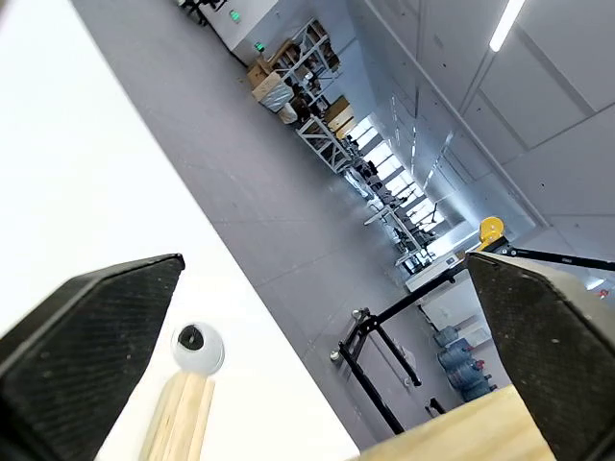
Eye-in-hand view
How much distance separates the camera from the point at (110, 392)? Tell me briefly.
=> I'd say 6.8 cm.
How much distance separates the camera from the point at (325, 443)? Tell me briefly.
=> I'd say 35.3 cm.
How much distance separates the camera from the point at (67, 330)? Tell me briefly.
=> I'd say 5.6 cm.
How much distance separates the camera from the point at (204, 274)? Tell me briefly.
=> I'd say 36.2 cm.
How much distance separates the camera from the point at (247, 438)? Tell me briefly.
=> I'd say 27.4 cm.
How much distance separates the camera from the point at (485, 240)? Tell me briefly.
=> I'd say 193.1 cm.
Where along the depth axis is the point at (33, 101), counting from the camera? Tell me briefly.
=> Close to 30.5 cm.
